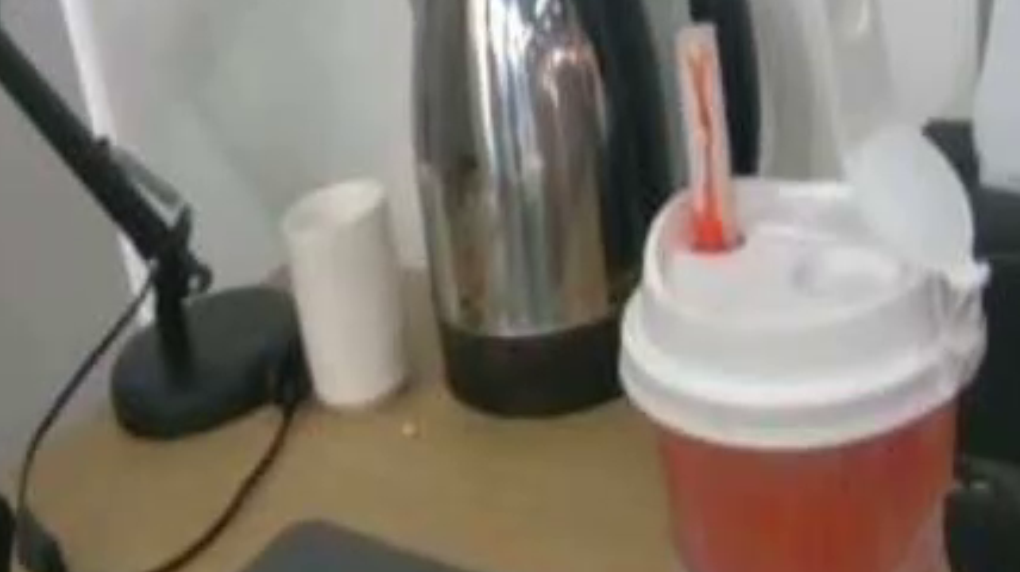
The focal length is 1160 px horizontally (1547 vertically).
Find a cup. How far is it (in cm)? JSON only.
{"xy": [344, 265], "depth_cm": 72.0}
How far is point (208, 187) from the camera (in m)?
1.11
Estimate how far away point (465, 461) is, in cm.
67.6
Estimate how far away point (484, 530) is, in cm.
61.8
